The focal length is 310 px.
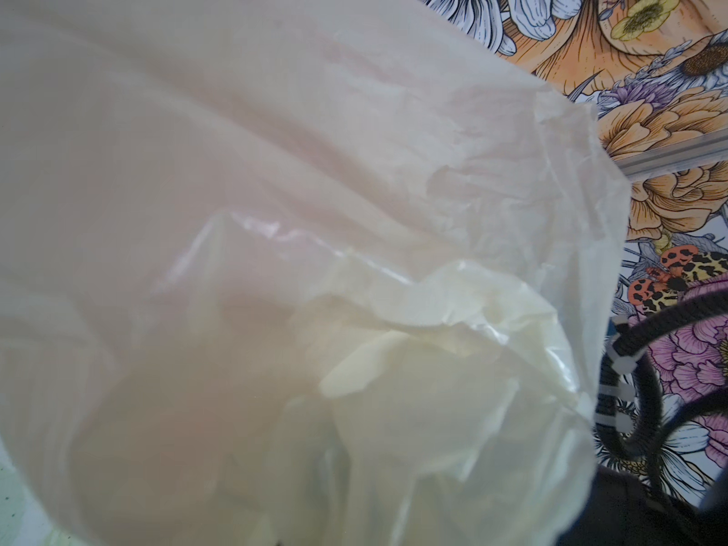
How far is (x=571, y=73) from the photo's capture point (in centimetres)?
53.2

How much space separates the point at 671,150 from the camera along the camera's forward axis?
67.1 cm

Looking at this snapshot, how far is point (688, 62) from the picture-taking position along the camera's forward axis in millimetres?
506

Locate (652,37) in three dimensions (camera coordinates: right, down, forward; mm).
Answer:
(417, -320, 475)

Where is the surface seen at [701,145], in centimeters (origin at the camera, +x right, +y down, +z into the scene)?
(64.9, -23.2, 64.8)

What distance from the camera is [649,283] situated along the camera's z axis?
67.2 centimetres

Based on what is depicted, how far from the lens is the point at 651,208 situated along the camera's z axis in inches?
27.42

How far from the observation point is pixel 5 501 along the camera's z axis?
158 millimetres

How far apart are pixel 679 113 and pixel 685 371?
1.426ft

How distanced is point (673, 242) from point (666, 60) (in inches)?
12.87

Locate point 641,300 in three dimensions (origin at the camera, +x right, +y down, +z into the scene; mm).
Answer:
(557, 50, 674)

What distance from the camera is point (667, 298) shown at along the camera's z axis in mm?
650

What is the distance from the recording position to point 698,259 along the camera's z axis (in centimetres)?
63.3

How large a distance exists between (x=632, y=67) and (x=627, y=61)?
19mm

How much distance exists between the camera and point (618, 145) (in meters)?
0.683
